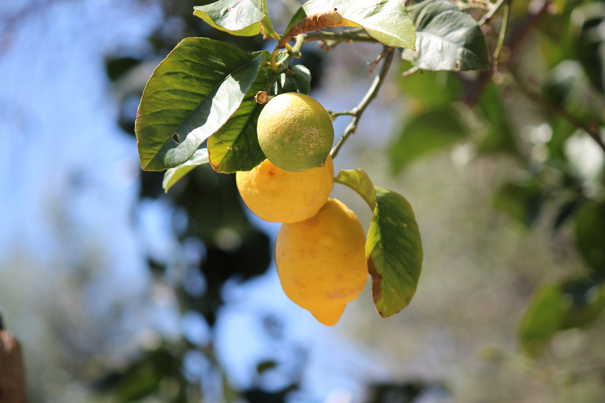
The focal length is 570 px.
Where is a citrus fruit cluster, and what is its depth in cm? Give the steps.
Pixel: (305, 207)
Edge pixels: (278, 96), (334, 323)
Size in the image = sqrt((334 - 278)^2 + (323 - 96)^2) = 234 px
Actual size: about 16.8 cm
Distance = focal length * actual size / size in the image = 570 * 16.8 / 234 = 40.9 cm
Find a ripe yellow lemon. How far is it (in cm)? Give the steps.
Pixel: (322, 260)
Edge pixels: (317, 319), (328, 199)
Size in the image = sqrt((328 - 317)^2 + (319 - 199)^2) = 121 px
Actual size: about 9.1 cm
Distance = focal length * actual size / size in the image = 570 * 9.1 / 121 = 42.9 cm
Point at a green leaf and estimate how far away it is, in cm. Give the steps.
Pixel: (388, 244)
Edge pixels: (362, 170), (404, 307)
Size in the image = sqrt((404 - 362)^2 + (307 - 170)^2) = 143 px
Actual size: about 10.1 cm
Distance = focal length * actual size / size in the image = 570 * 10.1 / 143 = 40.3 cm
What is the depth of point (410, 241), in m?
0.40
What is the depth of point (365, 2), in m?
0.34
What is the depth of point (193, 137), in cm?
34.8
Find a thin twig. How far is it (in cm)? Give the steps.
Pixel: (366, 101)
Edge pixels: (333, 158), (394, 47)
Size in the image = sqrt((394 - 333)^2 + (158 - 47)^2) = 127 px
Actual size: about 9.2 cm
Distance = focal length * actual size / size in the image = 570 * 9.2 / 127 = 41.3 cm
